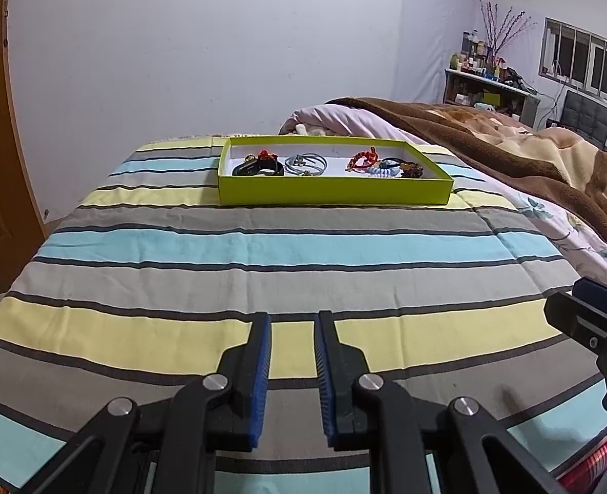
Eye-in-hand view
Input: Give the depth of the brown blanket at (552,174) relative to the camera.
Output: around 24.1 in
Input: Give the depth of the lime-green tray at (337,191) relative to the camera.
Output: around 13.1 in
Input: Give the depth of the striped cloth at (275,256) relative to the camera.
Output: around 10.3 in
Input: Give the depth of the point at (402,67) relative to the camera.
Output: around 69.8 in
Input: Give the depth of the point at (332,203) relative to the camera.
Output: around 13.5 in
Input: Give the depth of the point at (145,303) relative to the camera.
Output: around 8.1 in
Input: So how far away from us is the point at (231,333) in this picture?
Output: around 7.6 in
